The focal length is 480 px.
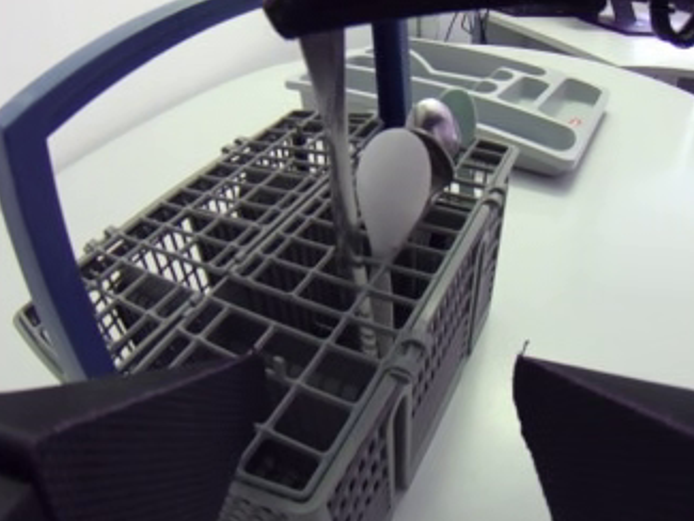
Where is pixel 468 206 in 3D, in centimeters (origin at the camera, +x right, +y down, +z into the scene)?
(5.4, -2.4, 20.9)

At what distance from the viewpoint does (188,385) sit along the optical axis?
74 millimetres

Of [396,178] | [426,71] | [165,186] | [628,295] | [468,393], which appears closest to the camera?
[396,178]

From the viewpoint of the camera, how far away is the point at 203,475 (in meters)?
0.08

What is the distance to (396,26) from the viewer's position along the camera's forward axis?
8.85 inches

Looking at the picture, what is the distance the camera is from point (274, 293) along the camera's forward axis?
166 millimetres

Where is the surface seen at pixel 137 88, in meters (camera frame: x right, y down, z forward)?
(-0.328, -0.258, 0.664)

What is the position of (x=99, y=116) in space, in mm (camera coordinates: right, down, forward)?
(-365, -203, 618)

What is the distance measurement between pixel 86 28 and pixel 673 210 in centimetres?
75.6

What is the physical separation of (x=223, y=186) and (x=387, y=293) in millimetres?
108

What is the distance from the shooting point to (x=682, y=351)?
26.5 cm

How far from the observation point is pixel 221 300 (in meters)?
0.17

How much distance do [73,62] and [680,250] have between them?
0.43 metres

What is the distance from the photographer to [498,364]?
281 mm

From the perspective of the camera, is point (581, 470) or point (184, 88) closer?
point (581, 470)

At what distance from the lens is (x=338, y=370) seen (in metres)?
0.15

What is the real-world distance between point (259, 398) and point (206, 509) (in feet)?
0.11

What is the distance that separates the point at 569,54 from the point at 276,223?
3.485ft

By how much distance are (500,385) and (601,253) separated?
16.5 centimetres

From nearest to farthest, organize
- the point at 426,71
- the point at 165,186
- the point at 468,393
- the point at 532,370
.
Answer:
the point at 532,370 < the point at 468,393 < the point at 165,186 < the point at 426,71

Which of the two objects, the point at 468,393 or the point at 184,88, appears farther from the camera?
the point at 184,88

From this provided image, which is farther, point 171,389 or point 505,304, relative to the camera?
point 505,304

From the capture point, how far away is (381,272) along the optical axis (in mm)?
169
